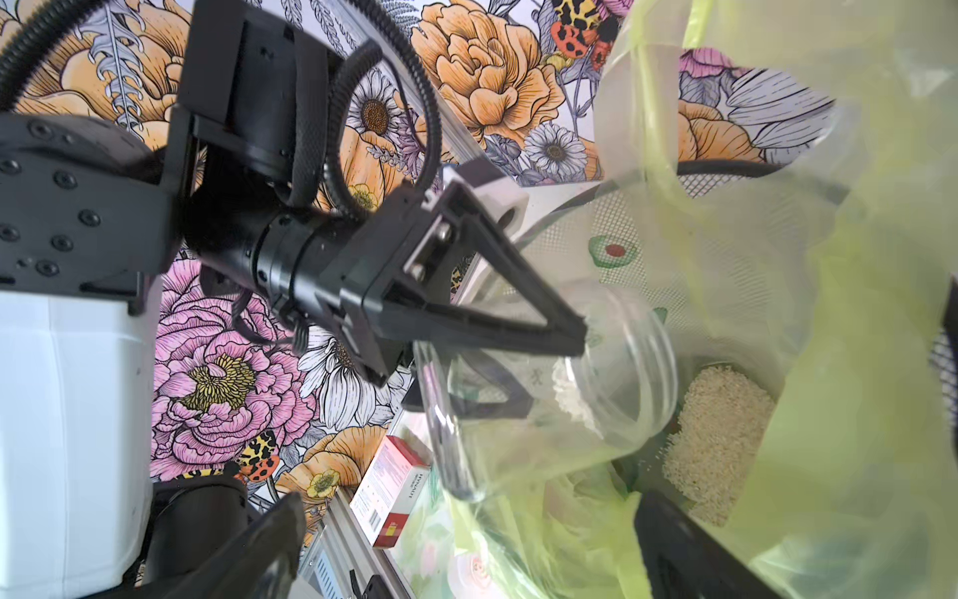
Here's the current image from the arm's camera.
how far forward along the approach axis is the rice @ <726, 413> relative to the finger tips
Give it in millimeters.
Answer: 197 millimeters.
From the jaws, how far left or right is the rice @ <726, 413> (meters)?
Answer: Right 0.254 meters.
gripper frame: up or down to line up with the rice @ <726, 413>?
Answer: Down.
